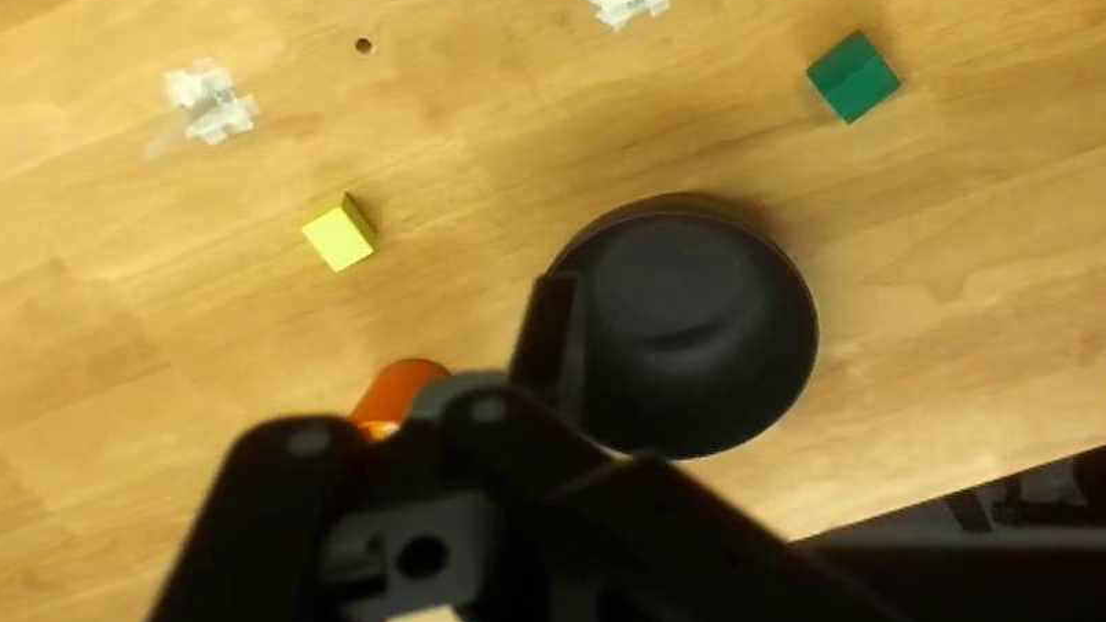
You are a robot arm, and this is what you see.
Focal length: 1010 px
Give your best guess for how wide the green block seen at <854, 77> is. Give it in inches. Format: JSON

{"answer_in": 1.6}

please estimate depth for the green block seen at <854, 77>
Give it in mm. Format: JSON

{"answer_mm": 553}

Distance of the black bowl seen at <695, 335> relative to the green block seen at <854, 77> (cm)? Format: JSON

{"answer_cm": 20.3}

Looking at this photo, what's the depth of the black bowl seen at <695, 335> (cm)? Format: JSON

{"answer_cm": 65.4}

